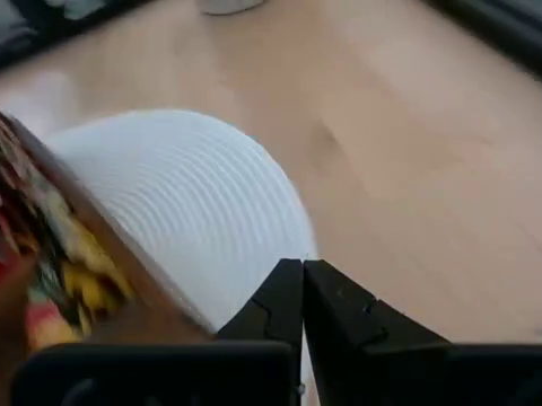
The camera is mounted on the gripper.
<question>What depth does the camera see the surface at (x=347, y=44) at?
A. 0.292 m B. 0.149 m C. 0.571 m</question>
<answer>A</answer>
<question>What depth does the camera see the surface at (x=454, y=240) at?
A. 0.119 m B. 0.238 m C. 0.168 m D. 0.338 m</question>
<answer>C</answer>
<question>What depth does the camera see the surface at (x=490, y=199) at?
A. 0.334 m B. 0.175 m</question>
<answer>B</answer>
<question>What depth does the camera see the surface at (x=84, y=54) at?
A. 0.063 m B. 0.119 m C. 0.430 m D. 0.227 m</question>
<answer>C</answer>
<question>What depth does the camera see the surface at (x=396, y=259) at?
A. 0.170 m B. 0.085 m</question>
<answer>A</answer>
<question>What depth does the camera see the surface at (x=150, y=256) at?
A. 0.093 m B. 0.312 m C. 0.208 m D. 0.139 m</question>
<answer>C</answer>
